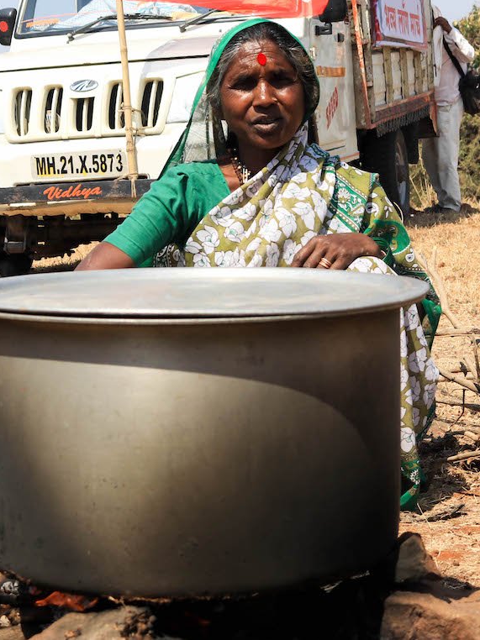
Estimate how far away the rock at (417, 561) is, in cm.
207.6
